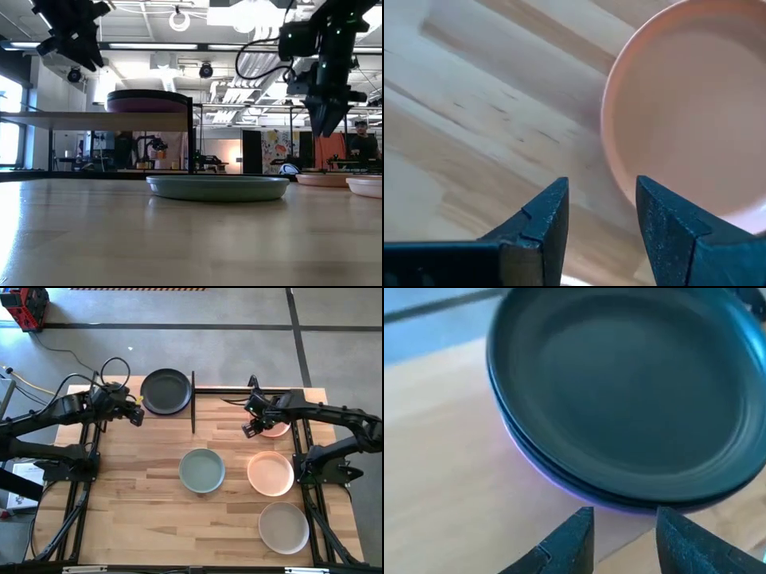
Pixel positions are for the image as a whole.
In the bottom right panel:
Does the hand's line of travel pass the purple plate at (541,472) at a distance of 0.03 metres or less? Answer: No
How far ahead, along the approach direction, is the purple plate at (541,472) from the gripper fingers? No need to be exact. Answer: 0.07 metres
How far is the fingertip position from the black plate at (628,386)? No need to be exact. Answer: 0.13 metres
